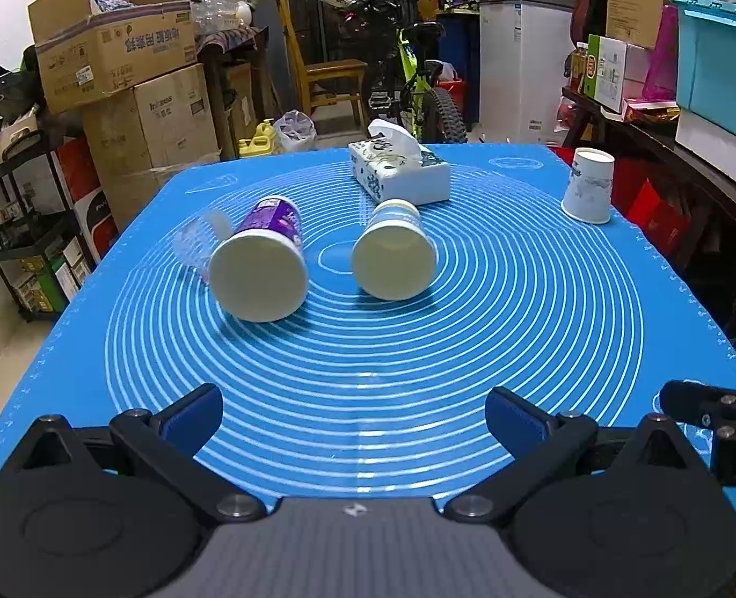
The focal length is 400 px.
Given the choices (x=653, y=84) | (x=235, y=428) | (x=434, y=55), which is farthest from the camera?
(x=434, y=55)

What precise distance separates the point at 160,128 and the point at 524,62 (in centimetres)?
127.9

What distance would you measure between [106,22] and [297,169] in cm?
70.7

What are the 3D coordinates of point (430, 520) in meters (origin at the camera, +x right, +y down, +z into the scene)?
(0.010, 0.036, 0.057)

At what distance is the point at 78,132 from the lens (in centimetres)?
90.8

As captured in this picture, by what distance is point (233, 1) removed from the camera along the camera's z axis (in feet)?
3.822

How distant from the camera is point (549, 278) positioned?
35.0cm

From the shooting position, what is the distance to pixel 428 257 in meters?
0.313

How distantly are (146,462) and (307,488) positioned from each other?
162mm

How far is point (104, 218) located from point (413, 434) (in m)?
1.254

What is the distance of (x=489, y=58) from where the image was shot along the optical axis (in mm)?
1591

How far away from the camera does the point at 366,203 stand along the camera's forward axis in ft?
1.594

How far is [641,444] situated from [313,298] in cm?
29.9

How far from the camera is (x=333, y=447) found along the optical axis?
0.235 m

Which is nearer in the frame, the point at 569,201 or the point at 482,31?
the point at 569,201

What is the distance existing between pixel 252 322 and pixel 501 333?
203mm

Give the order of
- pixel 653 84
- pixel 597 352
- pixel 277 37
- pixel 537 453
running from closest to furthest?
pixel 537 453 → pixel 597 352 → pixel 653 84 → pixel 277 37

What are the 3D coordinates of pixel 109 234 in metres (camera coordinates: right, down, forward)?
(-0.843, -0.210, 1.106)

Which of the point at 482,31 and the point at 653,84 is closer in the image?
the point at 653,84

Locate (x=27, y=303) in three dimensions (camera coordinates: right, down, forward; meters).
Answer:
(-1.126, 0.017, 0.973)

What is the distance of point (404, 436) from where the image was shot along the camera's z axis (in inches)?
9.40

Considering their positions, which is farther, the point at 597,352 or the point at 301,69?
the point at 301,69

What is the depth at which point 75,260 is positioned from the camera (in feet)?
3.258
